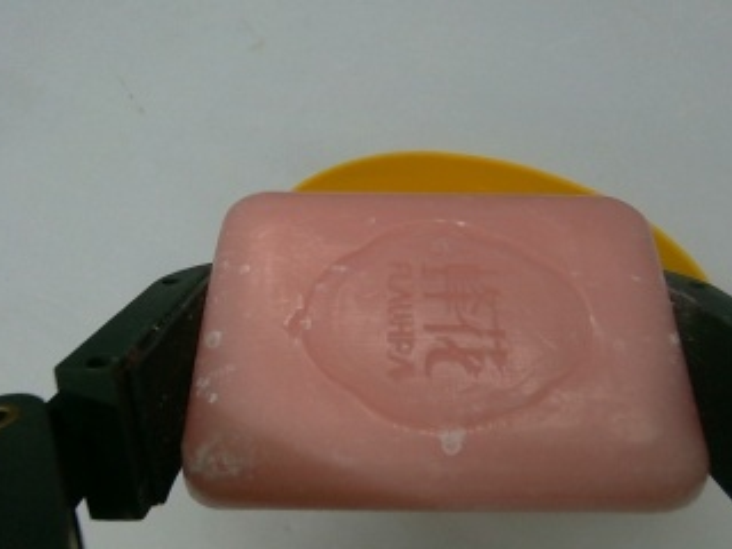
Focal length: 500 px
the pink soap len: 73 millimetres
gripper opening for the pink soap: 48 millimetres
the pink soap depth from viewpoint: 72 millimetres
